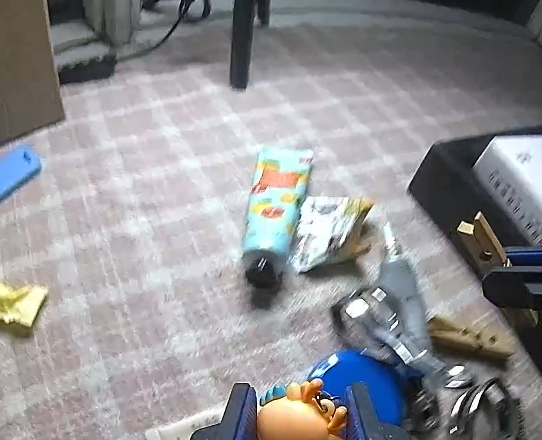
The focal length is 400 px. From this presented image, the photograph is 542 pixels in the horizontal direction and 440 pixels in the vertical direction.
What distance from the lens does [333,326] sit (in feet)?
0.68

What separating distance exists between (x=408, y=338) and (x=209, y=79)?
0.919 feet

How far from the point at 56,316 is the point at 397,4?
66.7cm

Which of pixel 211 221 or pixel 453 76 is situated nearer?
pixel 211 221

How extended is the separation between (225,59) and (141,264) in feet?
0.81

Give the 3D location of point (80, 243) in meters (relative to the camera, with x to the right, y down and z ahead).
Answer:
(-0.118, 0.010, 0.223)

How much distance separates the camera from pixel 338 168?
28.9 centimetres

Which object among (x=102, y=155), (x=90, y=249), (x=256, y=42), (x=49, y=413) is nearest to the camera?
(x=49, y=413)

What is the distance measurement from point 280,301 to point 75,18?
16.59 inches

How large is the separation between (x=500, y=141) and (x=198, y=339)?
23.4 centimetres

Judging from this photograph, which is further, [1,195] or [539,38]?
[539,38]

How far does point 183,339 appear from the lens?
194 millimetres

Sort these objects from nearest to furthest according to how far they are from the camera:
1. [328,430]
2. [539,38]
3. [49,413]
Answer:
[328,430]
[49,413]
[539,38]

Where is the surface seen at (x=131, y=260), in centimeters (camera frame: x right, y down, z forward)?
(-8.3, 2.2, 22.0)

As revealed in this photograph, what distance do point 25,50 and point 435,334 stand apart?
33.3cm

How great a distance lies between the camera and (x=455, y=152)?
24.9cm

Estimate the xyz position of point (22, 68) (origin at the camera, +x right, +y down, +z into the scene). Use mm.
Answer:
(-181, -119, 230)

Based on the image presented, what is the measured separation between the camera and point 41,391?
164 millimetres

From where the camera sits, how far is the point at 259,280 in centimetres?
21.5

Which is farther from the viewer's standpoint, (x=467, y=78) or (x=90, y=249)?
(x=467, y=78)

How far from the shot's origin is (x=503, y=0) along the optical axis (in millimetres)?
666

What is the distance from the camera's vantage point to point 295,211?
240mm

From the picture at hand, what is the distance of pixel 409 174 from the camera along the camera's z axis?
0.978 feet
